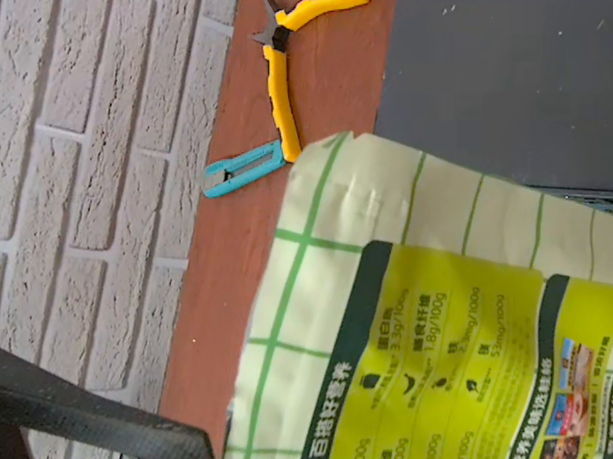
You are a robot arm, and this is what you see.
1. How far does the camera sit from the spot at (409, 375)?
~5.7 inches
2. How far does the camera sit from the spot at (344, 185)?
~5.2 inches
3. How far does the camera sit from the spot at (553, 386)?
~6.5 inches
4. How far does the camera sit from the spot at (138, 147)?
~28.9 inches
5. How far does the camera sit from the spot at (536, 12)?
~11.7 inches
